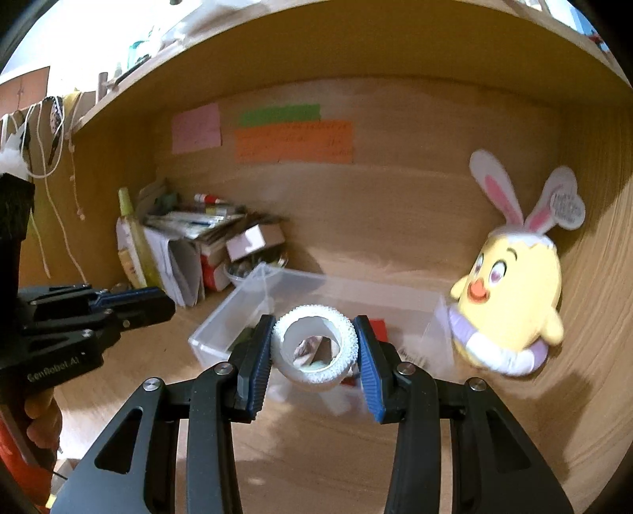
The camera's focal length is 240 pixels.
- Tell me the distance between the camera and the spot at pixel (x=375, y=99). (in centimeters) Return JSON.
- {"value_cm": 26.9}
- I'm checking: the spot at pixel (x=292, y=290) further than 50cm from the camera? Return JSON.
- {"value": false}
- Can you tell me whether the spot at pixel (x=346, y=465) or the spot at pixel (x=269, y=119) is closer to the camera? Return JSON.
- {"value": "spot at pixel (x=346, y=465)"}
- which is deeper the spot at pixel (x=321, y=137) or the spot at pixel (x=120, y=168)
Return JSON.
- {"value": "spot at pixel (x=120, y=168)"}
